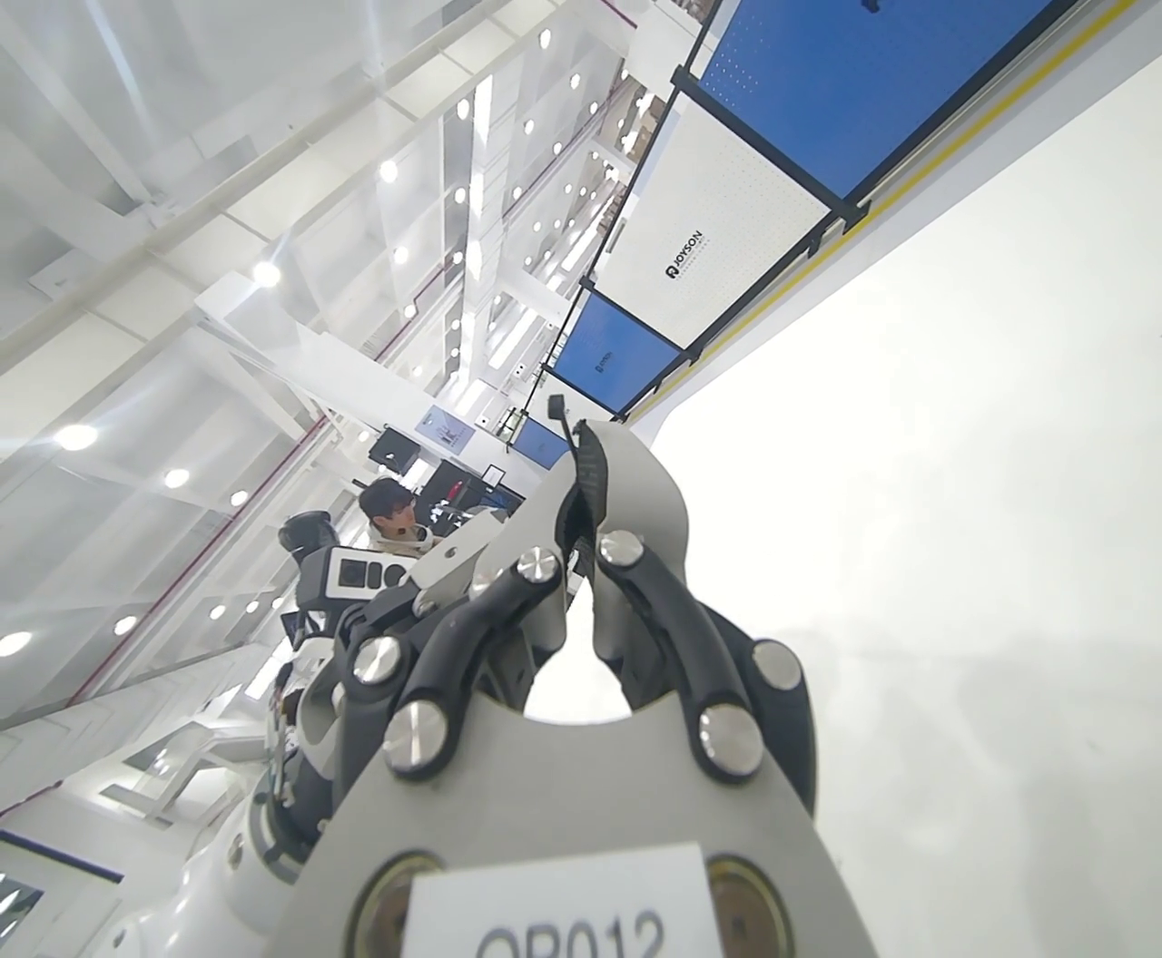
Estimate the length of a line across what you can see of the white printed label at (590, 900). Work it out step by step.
True size: about 3.3 cm
Edge pixels: (410, 900), (711, 900)
Size in pixels = 711 - 410 = 301 px
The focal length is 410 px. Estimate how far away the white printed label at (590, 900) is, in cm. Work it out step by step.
Distance from the camera = focal length * true size / size in pixels = 410 * 3.3 / 301 = 4.5 cm
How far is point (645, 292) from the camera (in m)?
2.45
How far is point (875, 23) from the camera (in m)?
1.26
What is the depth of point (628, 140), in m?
5.63
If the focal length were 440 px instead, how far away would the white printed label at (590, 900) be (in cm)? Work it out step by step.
Distance from the camera = focal length * true size / size in pixels = 440 * 3.3 / 301 = 4.8 cm
